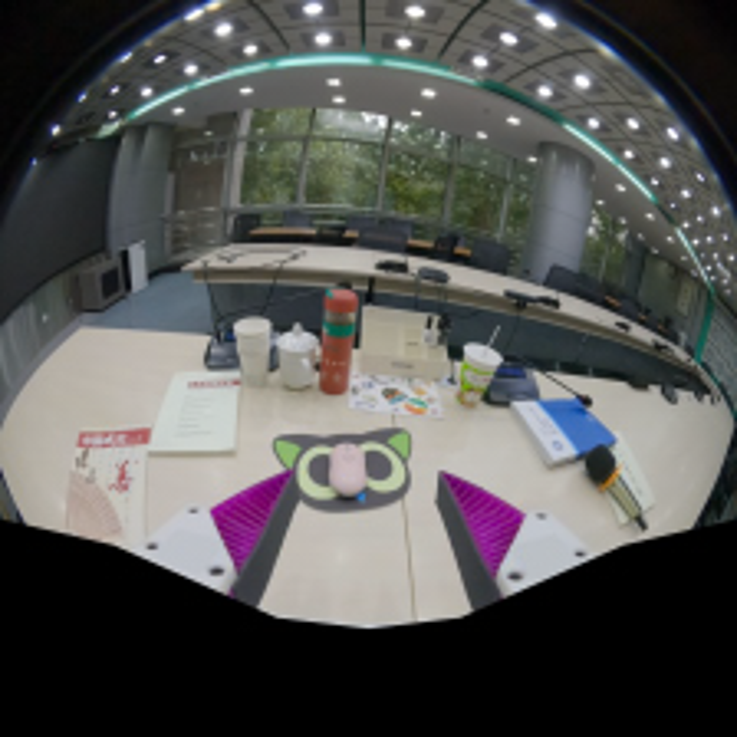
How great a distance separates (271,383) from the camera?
0.630 meters

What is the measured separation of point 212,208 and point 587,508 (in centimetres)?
564.9

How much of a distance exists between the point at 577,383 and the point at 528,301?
102.2 cm

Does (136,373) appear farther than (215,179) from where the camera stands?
No

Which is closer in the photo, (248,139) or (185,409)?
(185,409)

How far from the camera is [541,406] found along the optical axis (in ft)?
2.106

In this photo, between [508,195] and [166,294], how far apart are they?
616.5 centimetres

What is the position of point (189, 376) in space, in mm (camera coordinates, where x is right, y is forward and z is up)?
(-424, 584, -21)

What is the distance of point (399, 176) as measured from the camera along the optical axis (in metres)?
4.252

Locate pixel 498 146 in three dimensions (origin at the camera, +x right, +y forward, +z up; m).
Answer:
(2.366, 3.626, 4.041)

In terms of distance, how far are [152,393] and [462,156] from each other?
18.841ft

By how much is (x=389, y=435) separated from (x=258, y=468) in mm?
250

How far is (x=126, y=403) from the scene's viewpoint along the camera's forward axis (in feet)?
1.554

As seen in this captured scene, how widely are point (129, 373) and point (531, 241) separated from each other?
15.279ft

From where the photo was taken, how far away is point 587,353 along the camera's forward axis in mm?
2572

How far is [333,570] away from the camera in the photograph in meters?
0.304

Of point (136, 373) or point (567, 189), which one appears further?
point (567, 189)

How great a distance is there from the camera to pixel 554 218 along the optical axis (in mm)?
3002

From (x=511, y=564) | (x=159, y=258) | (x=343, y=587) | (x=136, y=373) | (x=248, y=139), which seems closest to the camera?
(x=511, y=564)

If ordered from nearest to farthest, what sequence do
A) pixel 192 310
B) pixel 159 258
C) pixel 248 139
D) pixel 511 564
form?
pixel 511 564 → pixel 192 310 → pixel 248 139 → pixel 159 258

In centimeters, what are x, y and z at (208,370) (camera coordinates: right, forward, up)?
(-39.7, 63.7, -0.6)

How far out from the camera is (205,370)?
24.97 inches

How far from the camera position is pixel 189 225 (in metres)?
3.965
